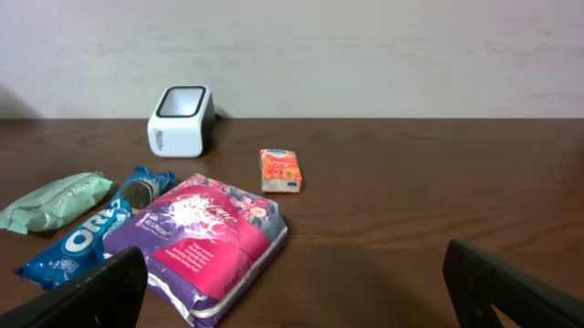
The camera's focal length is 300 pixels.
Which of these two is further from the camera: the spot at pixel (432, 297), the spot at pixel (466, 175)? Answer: spot at pixel (466, 175)
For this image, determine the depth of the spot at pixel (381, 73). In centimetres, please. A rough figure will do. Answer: 55
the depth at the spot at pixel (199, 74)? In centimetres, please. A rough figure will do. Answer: 58
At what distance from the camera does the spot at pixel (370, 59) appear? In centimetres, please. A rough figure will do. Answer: 54
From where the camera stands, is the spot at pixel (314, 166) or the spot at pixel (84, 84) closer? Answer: spot at pixel (314, 166)
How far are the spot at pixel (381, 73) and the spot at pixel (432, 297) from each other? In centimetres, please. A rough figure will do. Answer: 41
